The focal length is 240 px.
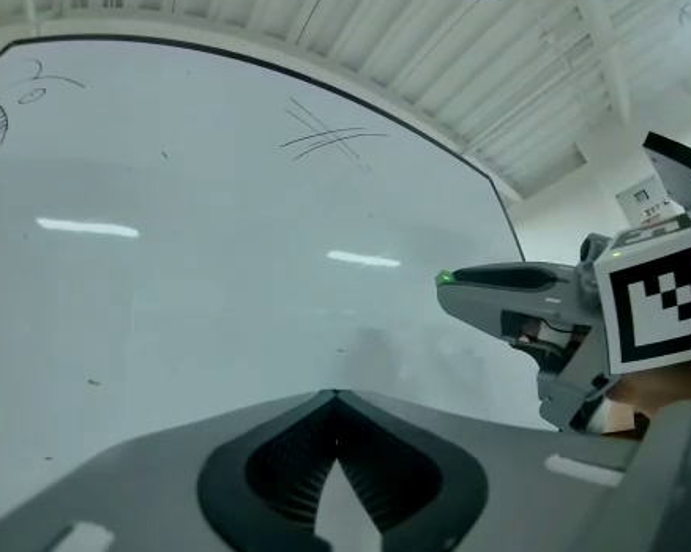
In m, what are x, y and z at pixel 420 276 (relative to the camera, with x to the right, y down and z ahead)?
(0.096, 0.001, 0.299)

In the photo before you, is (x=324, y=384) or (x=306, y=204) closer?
(x=324, y=384)

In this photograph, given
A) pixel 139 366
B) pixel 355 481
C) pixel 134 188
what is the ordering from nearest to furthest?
pixel 355 481 < pixel 139 366 < pixel 134 188

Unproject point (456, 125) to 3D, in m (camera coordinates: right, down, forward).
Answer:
(0.920, -1.241, 1.683)

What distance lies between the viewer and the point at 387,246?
0.936 ft

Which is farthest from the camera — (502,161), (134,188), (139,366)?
(502,161)

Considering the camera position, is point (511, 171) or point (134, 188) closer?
point (134, 188)

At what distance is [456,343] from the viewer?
29.5 cm

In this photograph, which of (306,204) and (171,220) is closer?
(171,220)

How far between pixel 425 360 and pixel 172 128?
37.1cm

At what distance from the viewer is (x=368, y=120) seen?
1.225ft

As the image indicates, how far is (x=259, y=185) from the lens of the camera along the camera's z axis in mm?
221

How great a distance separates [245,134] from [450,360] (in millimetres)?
363

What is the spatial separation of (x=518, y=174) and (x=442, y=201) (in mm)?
2686

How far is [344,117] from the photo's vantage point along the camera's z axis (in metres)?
0.341

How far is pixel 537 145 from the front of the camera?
71.18 inches

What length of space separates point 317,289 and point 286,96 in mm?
285

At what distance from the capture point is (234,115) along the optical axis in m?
0.232

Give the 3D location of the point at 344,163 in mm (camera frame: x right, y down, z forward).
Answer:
(0, -150, 299)

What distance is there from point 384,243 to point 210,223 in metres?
0.190

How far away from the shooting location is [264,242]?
0.205 meters

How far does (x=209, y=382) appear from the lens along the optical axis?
0.478 feet

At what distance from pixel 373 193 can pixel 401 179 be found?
0.275ft
